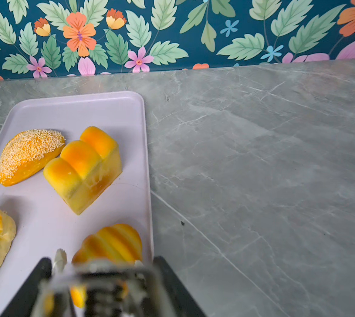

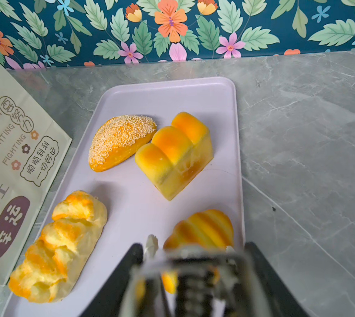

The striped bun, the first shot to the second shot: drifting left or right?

right

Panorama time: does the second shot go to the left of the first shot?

yes

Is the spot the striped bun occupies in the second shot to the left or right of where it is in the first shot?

right

